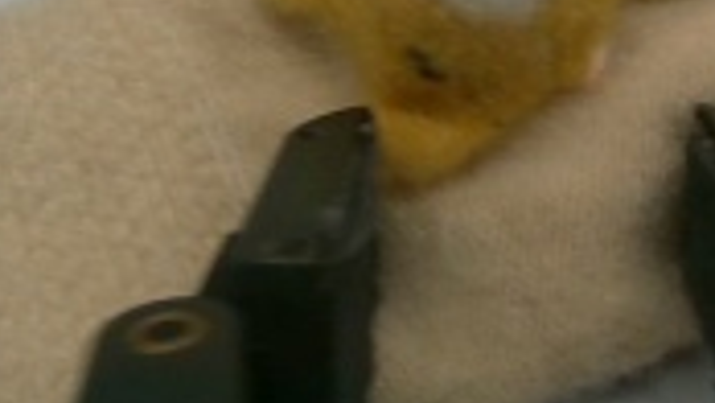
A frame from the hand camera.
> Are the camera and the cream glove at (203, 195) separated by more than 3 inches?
yes
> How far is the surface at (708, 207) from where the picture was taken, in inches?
around 3.2 inches
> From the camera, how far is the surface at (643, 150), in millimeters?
around 91 millimeters
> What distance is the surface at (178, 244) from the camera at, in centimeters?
around 10.0 centimeters
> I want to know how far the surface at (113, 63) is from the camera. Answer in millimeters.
around 114 millimeters
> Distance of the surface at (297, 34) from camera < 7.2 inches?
yes
